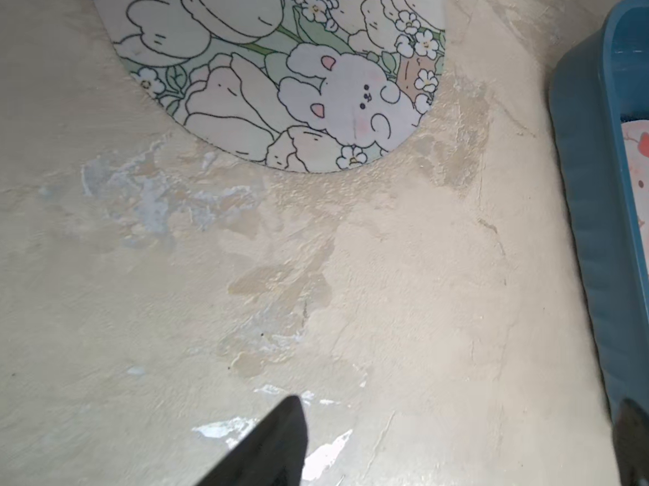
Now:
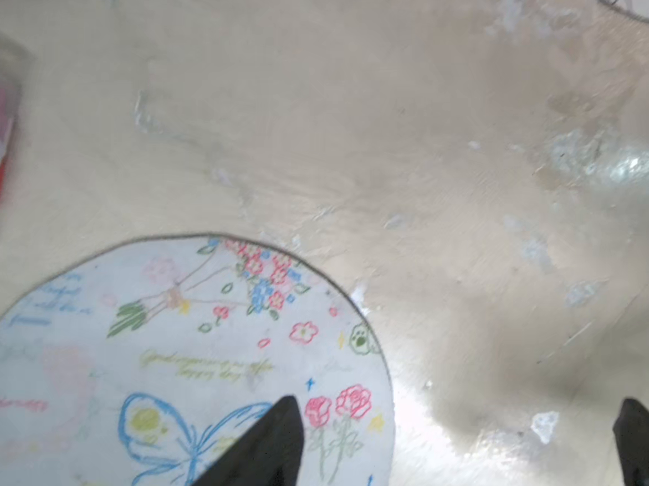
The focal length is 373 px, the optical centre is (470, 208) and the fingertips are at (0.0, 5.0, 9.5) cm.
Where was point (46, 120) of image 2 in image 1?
out of view
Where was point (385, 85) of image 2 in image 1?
out of view
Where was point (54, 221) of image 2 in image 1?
out of view
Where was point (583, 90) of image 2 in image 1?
[273, 261]
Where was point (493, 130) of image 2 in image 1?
[162, 344]
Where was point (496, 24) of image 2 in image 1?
[136, 232]
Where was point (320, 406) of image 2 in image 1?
out of view
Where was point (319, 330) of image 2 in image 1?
out of view
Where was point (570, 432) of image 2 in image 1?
out of view
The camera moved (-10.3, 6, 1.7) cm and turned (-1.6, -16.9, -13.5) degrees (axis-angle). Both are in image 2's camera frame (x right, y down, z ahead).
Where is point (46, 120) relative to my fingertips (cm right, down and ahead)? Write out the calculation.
Match in image 1: out of view, so can't triangulate
Depth ≈ 13.9 cm
Right of the camera ≈ -15.9 cm
Down from the camera ≈ -3.1 cm
From the fingertips = (right, down, depth) - fingertips = (-15.9, -3.1, 13.9) - (0.0, 5.0, 9.5) = (-15.9, -8.1, 4.4) cm
Would closing now pinch that exact spot? no
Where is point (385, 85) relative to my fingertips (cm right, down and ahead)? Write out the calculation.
Match in image 1: out of view, so can't triangulate
Depth ≈ 16.9 cm
Right of the camera ≈ -3.8 cm
Down from the camera ≈ -5.2 cm
From the fingertips = (right, down, depth) - fingertips = (-3.8, -5.2, 16.9) - (0.0, 5.0, 9.5) = (-3.8, -10.2, 7.4) cm
Would closing now pinch that exact spot? no
